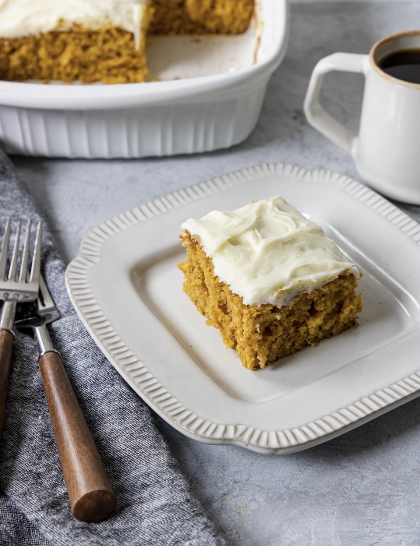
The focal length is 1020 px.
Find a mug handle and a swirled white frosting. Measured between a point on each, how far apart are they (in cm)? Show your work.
Mug handle: at (315, 105), depth: about 68.6 cm
Swirled white frosting: at (268, 251), depth: about 54.3 cm
Offset across the image: about 10.9 cm
Depth offset = 68.6 - 54.3 = 14.3 cm
Straight-line distance = sqrt(offset across the image^2 + depth offset^2) = sqrt(10.9^2 + 14.3^2) = 18.0 cm
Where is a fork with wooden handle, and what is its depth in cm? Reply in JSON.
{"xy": [67, 419], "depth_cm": 49.7}
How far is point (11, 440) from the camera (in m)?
0.51
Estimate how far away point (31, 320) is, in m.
0.58
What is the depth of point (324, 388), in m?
0.53
